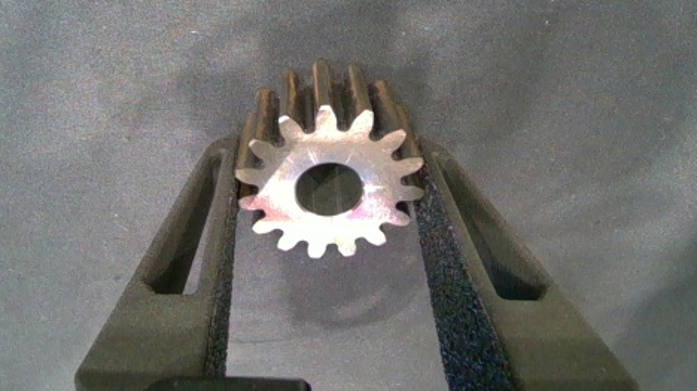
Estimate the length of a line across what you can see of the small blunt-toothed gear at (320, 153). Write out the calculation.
True size ≈ 4.5 cm
Endpoints: (291, 72), (355, 250)
Apparent size = √((355 - 291)² + (250 - 72)²) = 189 px
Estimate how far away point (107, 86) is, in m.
0.119
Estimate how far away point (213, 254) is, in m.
0.084
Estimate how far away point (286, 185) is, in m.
0.104
